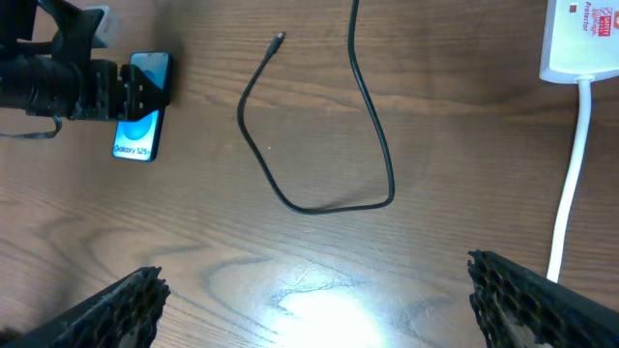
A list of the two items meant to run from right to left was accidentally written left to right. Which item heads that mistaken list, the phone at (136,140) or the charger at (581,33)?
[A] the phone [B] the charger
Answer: A
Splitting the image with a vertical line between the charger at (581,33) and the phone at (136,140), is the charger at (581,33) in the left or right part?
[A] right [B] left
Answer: A
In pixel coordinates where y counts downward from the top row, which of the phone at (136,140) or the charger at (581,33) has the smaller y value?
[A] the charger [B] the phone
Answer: A
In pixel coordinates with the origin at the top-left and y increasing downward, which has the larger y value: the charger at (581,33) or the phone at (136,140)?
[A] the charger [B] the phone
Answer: B
